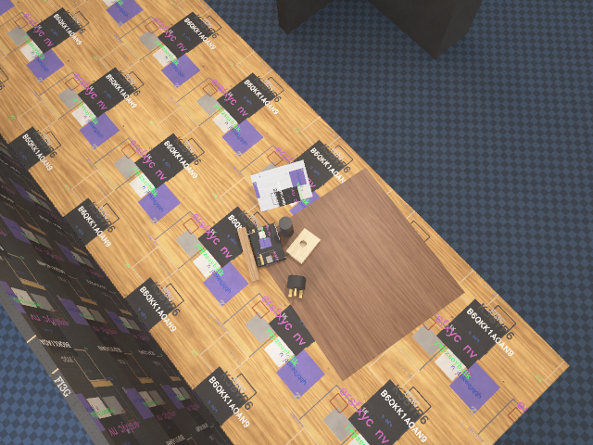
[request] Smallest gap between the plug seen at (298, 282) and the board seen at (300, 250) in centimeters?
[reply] 3
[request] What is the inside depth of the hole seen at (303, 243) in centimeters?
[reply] 1
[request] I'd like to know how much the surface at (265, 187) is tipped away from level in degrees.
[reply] 39
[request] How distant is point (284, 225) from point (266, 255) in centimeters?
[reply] 8
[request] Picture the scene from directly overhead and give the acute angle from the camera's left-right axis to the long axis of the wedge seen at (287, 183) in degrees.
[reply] 17
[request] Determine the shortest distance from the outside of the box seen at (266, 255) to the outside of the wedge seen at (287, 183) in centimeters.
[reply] 4
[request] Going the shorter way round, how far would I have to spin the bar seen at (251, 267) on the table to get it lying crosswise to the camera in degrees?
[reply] 73
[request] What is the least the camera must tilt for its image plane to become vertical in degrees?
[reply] 73
